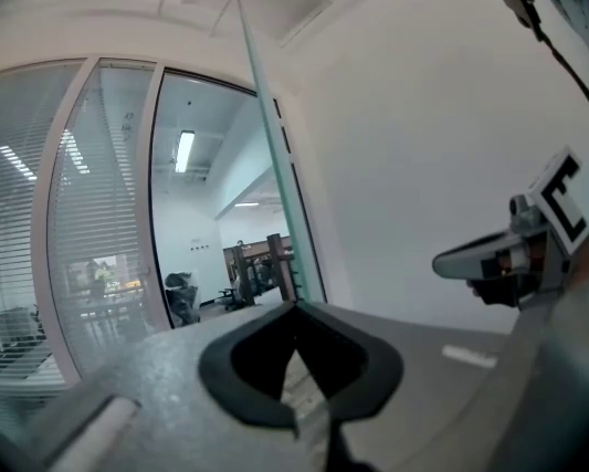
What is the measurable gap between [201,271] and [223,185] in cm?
201.8

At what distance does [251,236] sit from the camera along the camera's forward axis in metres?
4.224

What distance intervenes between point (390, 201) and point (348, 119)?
649 millimetres

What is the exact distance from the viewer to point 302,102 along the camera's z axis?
1.199m

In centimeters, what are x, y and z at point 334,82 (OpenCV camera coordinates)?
(33.1, -119.8, 97.6)

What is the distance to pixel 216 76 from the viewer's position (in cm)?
70.9

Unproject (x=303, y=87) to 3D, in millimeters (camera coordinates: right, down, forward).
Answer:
(95, -1335, 1166)

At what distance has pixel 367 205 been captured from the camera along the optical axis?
103.4 centimetres

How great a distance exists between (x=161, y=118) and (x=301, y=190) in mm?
2780

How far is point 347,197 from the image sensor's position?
1114 mm

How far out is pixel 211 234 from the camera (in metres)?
3.746

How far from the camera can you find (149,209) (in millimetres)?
480

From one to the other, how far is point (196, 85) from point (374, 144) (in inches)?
98.15

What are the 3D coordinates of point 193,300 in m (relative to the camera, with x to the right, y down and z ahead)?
(-0.996, 0.665, 1.472)

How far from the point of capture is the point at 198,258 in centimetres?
345.5

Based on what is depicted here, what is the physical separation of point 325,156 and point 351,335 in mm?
1293

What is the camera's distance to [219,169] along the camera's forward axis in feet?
9.969

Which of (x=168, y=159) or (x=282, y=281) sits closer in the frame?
(x=282, y=281)

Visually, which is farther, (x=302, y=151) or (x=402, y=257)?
(x=302, y=151)

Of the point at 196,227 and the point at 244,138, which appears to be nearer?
the point at 244,138

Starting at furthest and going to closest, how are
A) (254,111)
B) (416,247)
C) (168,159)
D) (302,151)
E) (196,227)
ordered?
1. (196,227)
2. (168,159)
3. (254,111)
4. (302,151)
5. (416,247)

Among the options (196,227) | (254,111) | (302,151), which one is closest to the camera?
(302,151)

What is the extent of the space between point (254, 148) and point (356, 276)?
2043 millimetres
